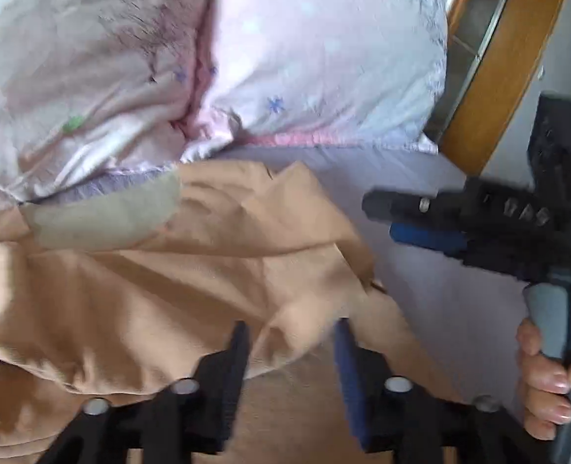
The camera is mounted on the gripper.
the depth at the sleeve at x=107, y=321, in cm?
Around 16.6 cm.
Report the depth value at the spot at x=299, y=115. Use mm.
Around 379 mm.
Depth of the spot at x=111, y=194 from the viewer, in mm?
Around 271 mm.
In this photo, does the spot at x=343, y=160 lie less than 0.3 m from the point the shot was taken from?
No.
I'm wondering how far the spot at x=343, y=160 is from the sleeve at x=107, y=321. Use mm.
Around 375 mm.
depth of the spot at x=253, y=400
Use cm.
Around 16.5 cm.
